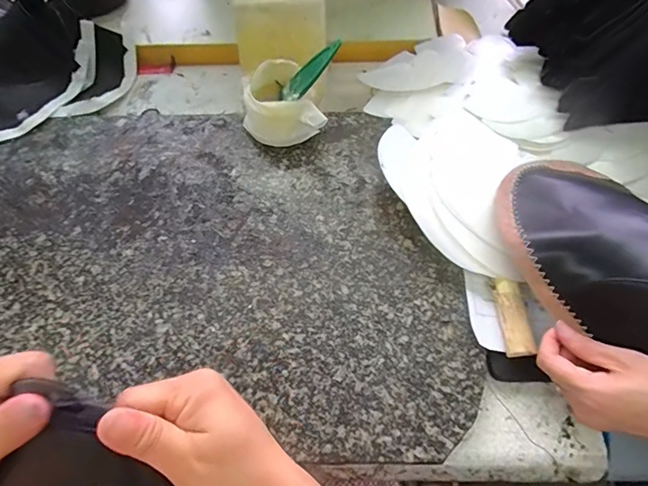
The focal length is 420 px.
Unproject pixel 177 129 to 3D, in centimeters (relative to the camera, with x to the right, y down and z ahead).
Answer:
(-17.8, -13.8, 51.2)

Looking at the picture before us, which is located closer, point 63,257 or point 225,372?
point 225,372

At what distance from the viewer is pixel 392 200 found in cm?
45.2

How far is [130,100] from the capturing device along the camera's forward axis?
574 mm

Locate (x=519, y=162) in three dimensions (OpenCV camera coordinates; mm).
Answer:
(205, -84, 442)

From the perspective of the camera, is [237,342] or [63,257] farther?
[63,257]

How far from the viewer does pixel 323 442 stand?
1.102ft

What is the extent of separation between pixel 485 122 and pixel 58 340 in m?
0.49

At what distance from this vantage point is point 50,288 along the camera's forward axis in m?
0.41

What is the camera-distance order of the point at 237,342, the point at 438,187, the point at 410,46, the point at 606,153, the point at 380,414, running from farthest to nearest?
the point at 410,46 > the point at 606,153 > the point at 438,187 > the point at 237,342 > the point at 380,414

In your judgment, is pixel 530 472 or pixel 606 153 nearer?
pixel 530 472

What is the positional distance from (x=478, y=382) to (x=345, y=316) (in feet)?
0.41

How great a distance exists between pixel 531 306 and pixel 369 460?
0.20 metres

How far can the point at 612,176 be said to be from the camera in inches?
18.37

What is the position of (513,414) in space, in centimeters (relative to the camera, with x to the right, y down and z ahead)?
(16.3, 14.7, 36.0)

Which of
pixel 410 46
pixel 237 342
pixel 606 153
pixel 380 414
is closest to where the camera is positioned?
pixel 380 414

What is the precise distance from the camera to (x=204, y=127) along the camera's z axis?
20.18 inches

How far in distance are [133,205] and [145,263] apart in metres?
0.08

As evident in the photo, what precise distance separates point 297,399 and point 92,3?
63.4cm

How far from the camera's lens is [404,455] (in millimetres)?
330

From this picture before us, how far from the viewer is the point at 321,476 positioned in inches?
18.62

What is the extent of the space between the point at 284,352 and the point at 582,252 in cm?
26.1

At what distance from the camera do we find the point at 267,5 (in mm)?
450
